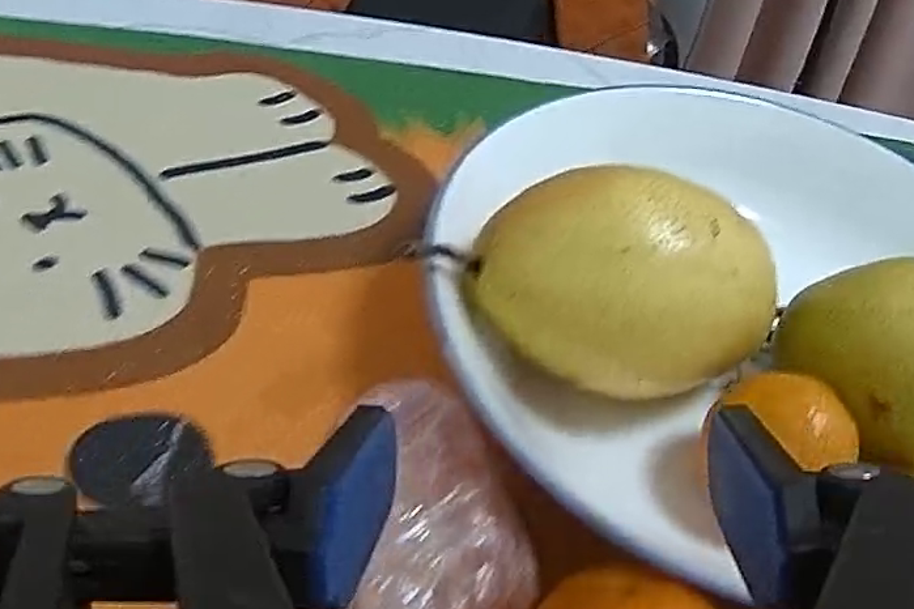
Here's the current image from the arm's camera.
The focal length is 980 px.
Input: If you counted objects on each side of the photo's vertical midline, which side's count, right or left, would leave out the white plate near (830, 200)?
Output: left
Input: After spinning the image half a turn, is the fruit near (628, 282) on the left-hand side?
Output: yes
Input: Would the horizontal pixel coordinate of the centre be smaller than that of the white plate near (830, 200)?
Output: yes
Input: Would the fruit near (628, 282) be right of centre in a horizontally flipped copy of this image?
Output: no
